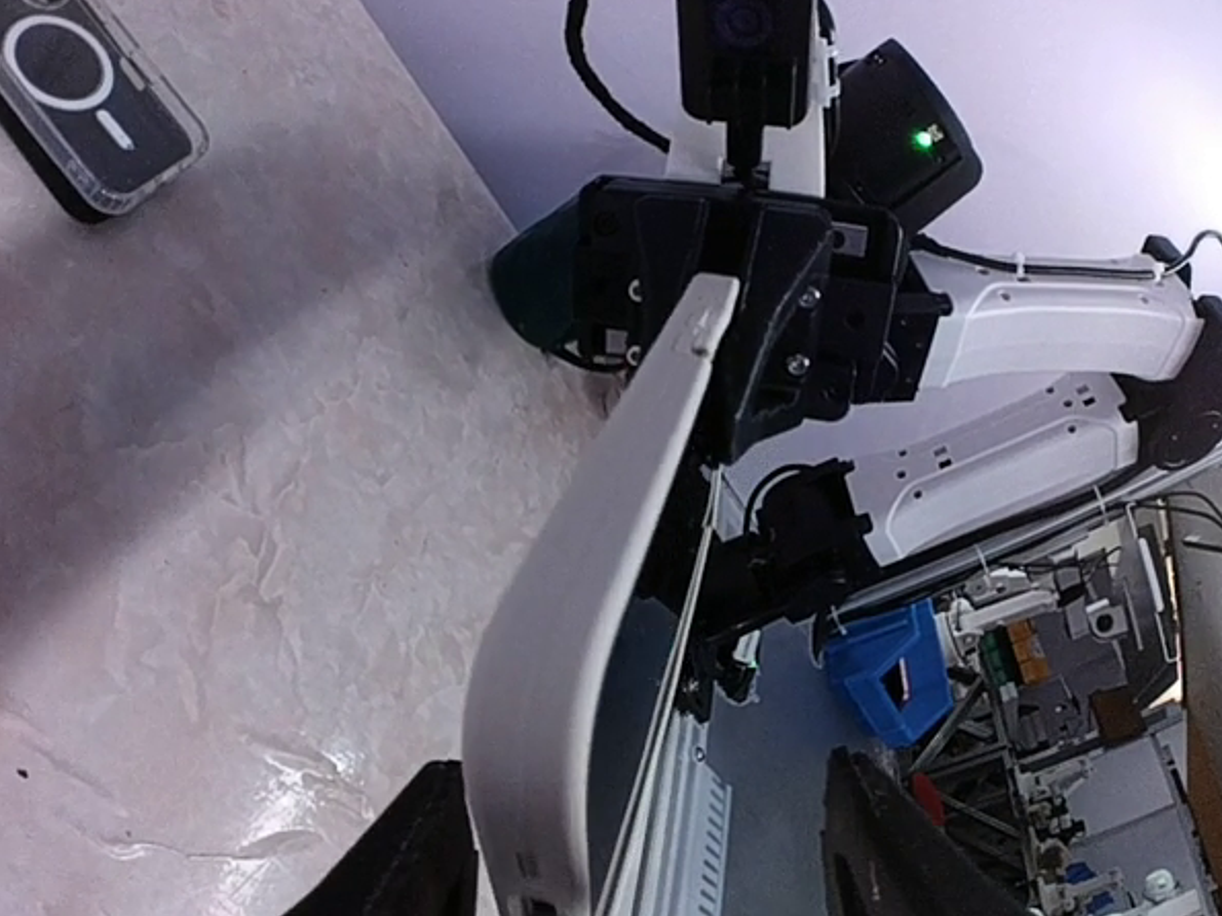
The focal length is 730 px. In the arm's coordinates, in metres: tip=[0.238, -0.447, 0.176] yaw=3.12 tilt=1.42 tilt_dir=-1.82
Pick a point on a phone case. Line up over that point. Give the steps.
Phone case: pixel (99, 99)
Spot straight below the gripper: (166, 852)
Gap right in the image: about -0.171 m
Gap up in the image: about 0.214 m
Image right, in the arm's axes = (cos(yaw), sin(yaw)) = (cos(3.12), sin(3.12)) = (-1.000, 0.022)
Image up, in the arm's axes = (-sin(yaw), cos(yaw)) = (-0.022, -1.000)
Move = gap right * image right + gap up * image up = -0.171 * (-1.000, 0.022) + 0.214 * (-0.022, -1.000) = (0.166, -0.218) m
Target = tip + move = (0.238, -0.447) + (0.166, -0.218) = (0.404, -0.665) m
Length of the move = sqrt(0.166^2 + (-0.218)^2) = 0.274 m
Lined up to begin with (within 0.02 m)? 0.274 >= 0.02, so no
